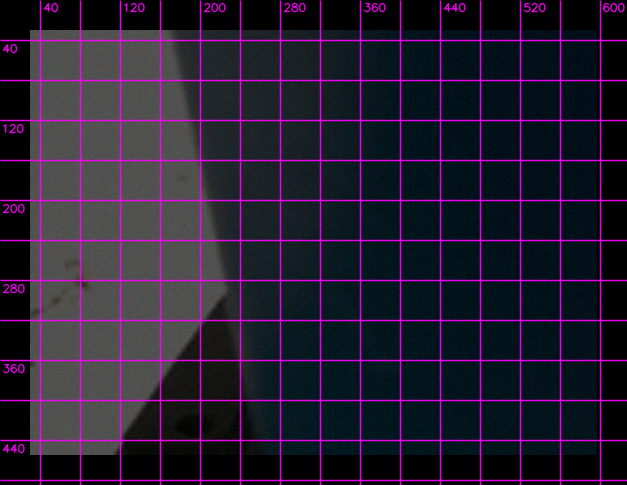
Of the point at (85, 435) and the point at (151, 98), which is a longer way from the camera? the point at (151, 98)
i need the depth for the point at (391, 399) 5.0 cm
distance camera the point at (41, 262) 19.8 cm
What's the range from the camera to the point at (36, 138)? 22.1 cm
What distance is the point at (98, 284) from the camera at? 19.3 cm
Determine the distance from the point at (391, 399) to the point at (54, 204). 16.8 cm
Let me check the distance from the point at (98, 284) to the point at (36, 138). 4.5 cm
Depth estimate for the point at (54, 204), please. 20.7 cm
